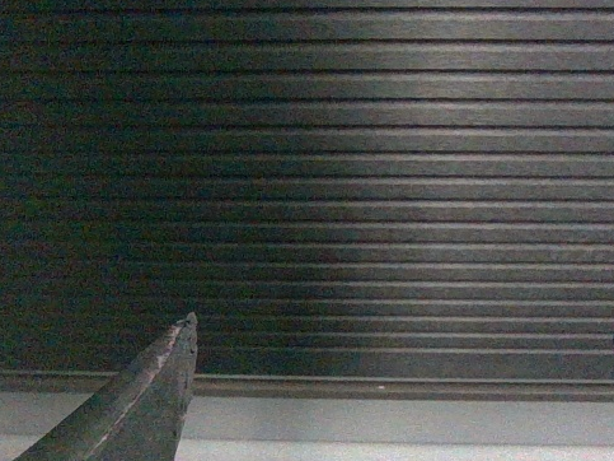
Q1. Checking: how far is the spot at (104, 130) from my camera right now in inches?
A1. The spot at (104, 130) sits about 17.1 inches away.

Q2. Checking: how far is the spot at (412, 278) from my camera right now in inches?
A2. The spot at (412, 278) sits about 19.2 inches away.

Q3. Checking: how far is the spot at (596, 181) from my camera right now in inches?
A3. The spot at (596, 181) sits about 16.4 inches away.

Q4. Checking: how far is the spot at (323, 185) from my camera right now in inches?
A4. The spot at (323, 185) sits about 17.4 inches away.

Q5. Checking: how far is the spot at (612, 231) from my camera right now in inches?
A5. The spot at (612, 231) sits about 17.2 inches away.

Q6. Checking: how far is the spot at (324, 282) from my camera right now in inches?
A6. The spot at (324, 282) sits about 19.7 inches away.

